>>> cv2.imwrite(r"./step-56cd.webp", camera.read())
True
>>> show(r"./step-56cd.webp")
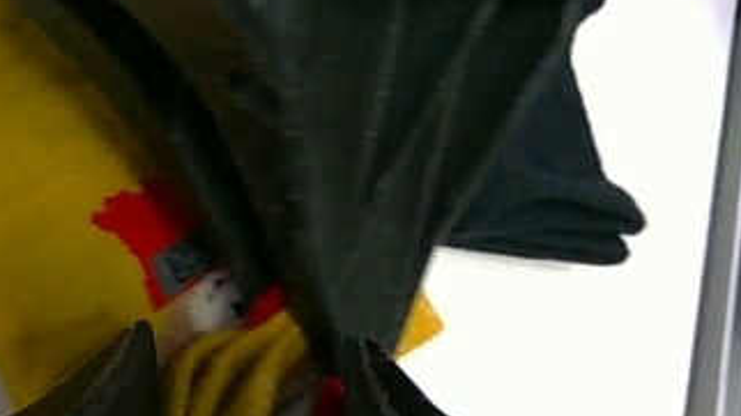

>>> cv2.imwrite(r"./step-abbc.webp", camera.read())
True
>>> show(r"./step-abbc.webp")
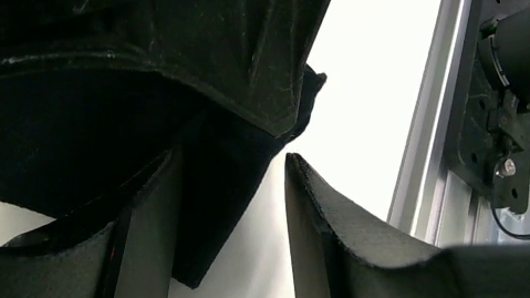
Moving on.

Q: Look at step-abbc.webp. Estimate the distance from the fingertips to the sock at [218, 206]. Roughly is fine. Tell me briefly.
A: Around 0.03 meters to the sock at [218, 206].
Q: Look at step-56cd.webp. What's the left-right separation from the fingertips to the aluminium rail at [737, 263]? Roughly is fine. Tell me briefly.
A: Estimate: 0.17 meters to the right.
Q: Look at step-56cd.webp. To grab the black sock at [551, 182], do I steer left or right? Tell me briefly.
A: I'd say right.
